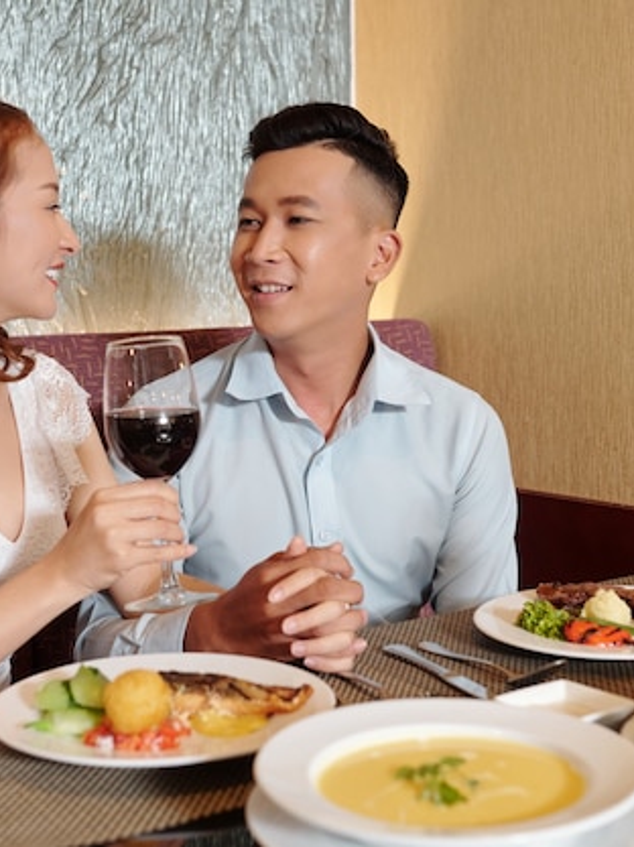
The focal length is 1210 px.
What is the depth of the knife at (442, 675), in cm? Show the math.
Opposite edges: (387, 644), (488, 698)
Physical size across the view ≈ 11.9 cm
Size in pixels = √((488 − 387)² + (698 − 644)²) = 115 px
Distance = focal length × physical size ÷ size in pixels = 1210 × 11.9 ÷ 115 = 125.2 cm
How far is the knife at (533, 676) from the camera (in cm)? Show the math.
Opposite edges: (508, 687), (567, 661)
Physical size across the view ≈ 6.7 cm
Size in pixels = √((567 − 508)² + (687 − 661)²) = 64 px
Distance = focal length × physical size ÷ size in pixels = 1210 × 6.7 ÷ 64 = 126.7 cm
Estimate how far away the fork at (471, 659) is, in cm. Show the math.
Opposite edges: (419, 642), (519, 678)
Physical size across the view ≈ 11.5 cm
Size in pixels = √((519 − 419)² + (678 − 642)²) = 106 px
Distance = focal length × physical size ÷ size in pixels = 1210 × 11.5 ÷ 106 = 131.3 cm
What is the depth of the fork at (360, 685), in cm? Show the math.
Opposite edges: (334, 672), (381, 697)
Physical size across the view ≈ 5.5 cm
Size in pixels = √((381 − 334)² + (697 − 672)²) = 53 px
Distance = focal length × physical size ÷ size in pixels = 1210 × 5.5 ÷ 53 = 125.6 cm
